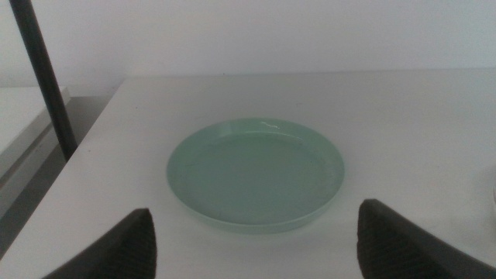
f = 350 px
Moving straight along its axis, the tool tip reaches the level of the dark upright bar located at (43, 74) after 0.288 m.
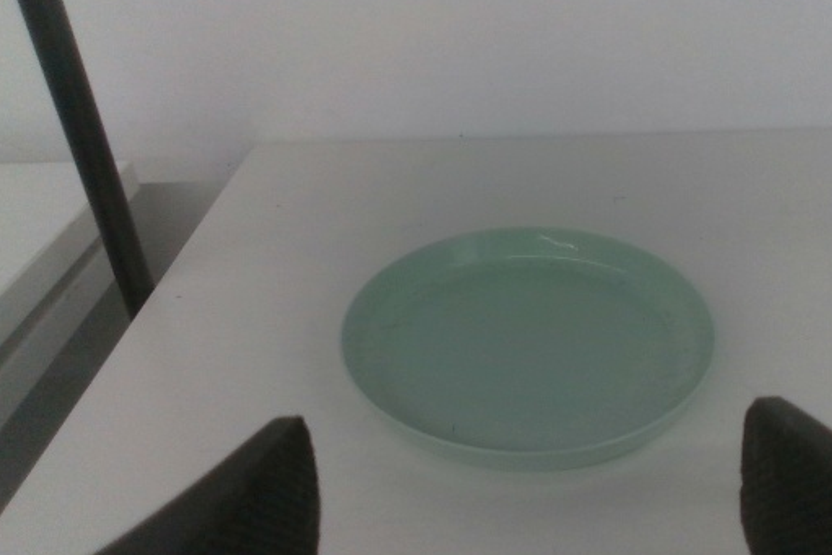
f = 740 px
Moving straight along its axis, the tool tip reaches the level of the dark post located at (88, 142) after 0.291 m.
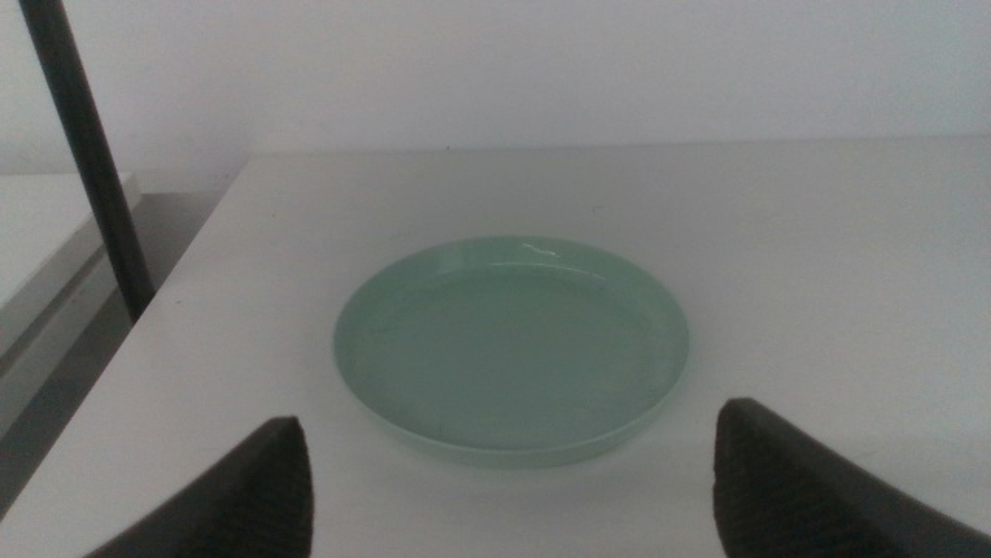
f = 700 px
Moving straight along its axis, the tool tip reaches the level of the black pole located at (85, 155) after 0.289 m.
